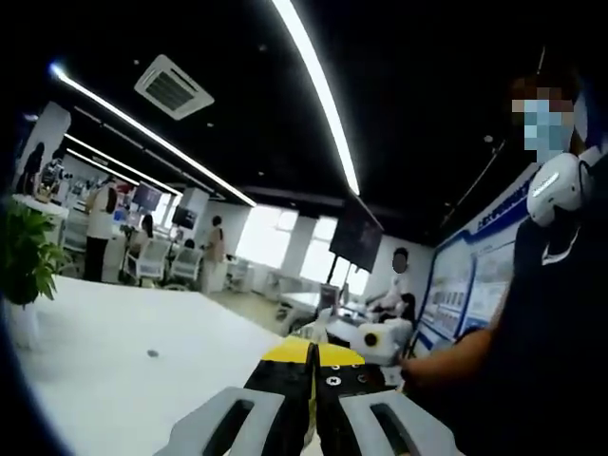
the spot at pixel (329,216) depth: 5372 mm
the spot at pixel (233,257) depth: 4615 mm
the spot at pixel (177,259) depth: 2719 mm
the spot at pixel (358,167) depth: 2923 mm
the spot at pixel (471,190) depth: 2254 mm
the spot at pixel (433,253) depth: 4223 mm
